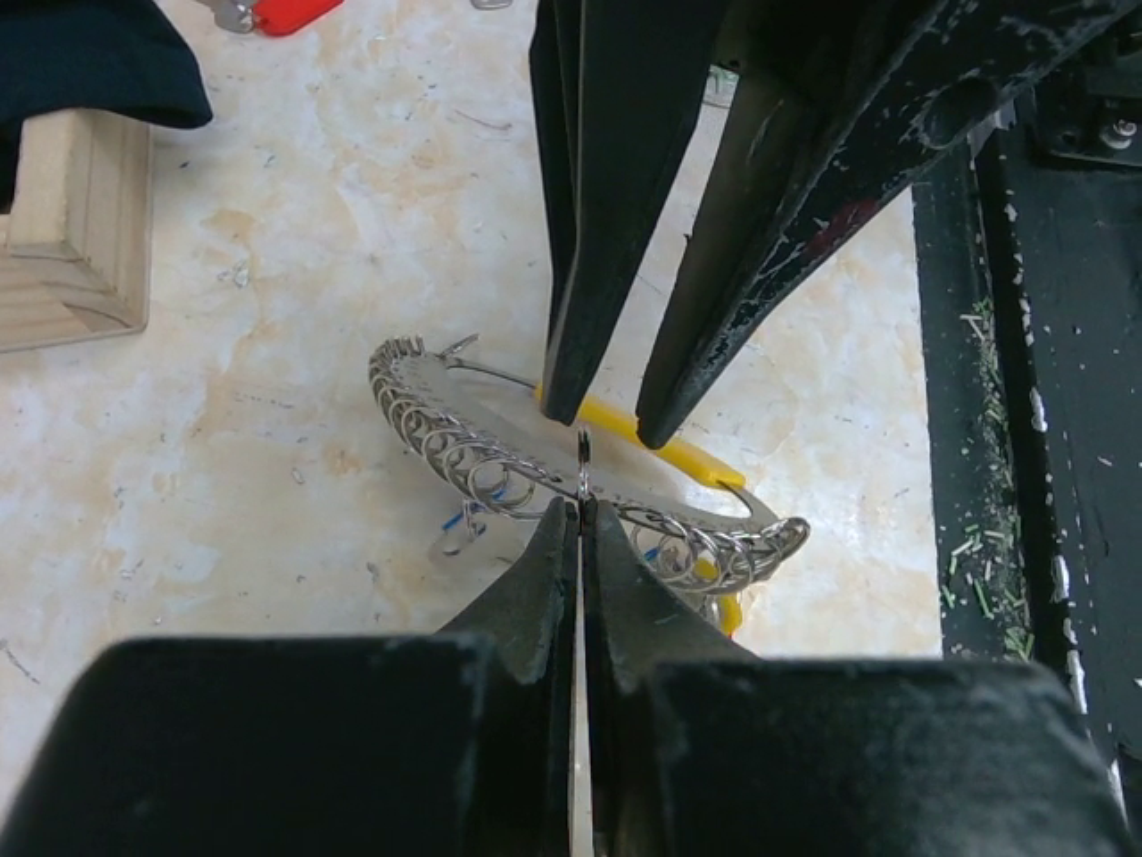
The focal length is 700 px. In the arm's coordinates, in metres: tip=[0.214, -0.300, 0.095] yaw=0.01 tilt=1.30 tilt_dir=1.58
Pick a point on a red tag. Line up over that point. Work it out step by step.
Red tag: at (272, 25)
Going straight down, the gripper lands at: (588, 597)
Error right in the picture ≈ -0.143 m
Error up in the picture ≈ 0.250 m
Picture right, in the arm's axes = (cos(yaw), sin(yaw)) = (cos(0.01), sin(0.01)) = (1.000, 0.010)
Picture up, in the arm's axes = (-sin(yaw), cos(yaw)) = (-0.010, 1.000)
Move = error right × picture right + error up × picture up = -0.143 × (1.000, 0.010) + 0.250 × (-0.010, 1.000) = (-0.145, 0.249) m
New position = tip + move = (0.214, -0.300) + (-0.145, 0.249) = (0.069, -0.051) m
Length of the move = √((-0.145)² + 0.249²) = 0.288 m
Lined up already (within 0.02 m)? 0.288 ≥ 0.02, so no
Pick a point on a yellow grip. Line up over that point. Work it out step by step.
Yellow grip: at (696, 468)
Going straight down, the gripper lands at: (588, 597)
Error right in the picture ≈ 0.036 m
Error up in the picture ≈ 0.042 m
Picture right, in the arm's axes = (cos(yaw), sin(yaw)) = (cos(0.01), sin(0.01)) = (1.000, 0.010)
Picture up, in the arm's axes = (-sin(yaw), cos(yaw)) = (-0.010, 1.000)
Move = error right × picture right + error up × picture up = 0.036 × (1.000, 0.010) + 0.042 × (-0.010, 1.000) = (0.036, 0.042) m
New position = tip + move = (0.214, -0.300) + (0.036, 0.042) = (0.250, -0.258) m
Length of the move = √(0.036² + 0.042²) = 0.055 m
Lined up already (within 0.02 m)? 0.055 ≥ 0.02, so no
